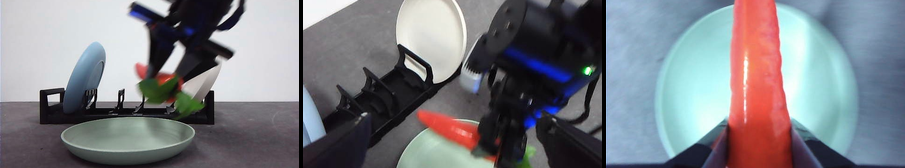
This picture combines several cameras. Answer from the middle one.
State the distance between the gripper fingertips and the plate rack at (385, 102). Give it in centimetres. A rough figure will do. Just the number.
43
